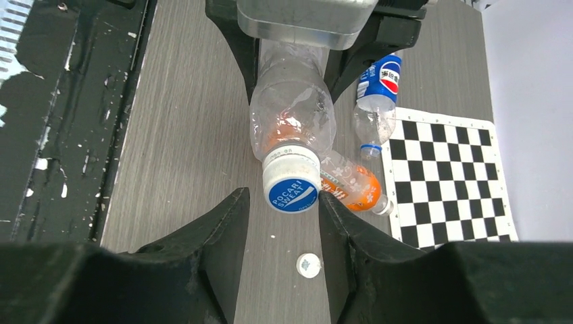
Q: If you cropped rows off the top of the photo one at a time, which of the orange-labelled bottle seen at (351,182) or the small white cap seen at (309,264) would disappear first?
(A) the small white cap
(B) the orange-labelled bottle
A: B
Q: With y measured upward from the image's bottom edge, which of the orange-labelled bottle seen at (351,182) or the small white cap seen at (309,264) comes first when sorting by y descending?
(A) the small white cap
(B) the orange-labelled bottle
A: B
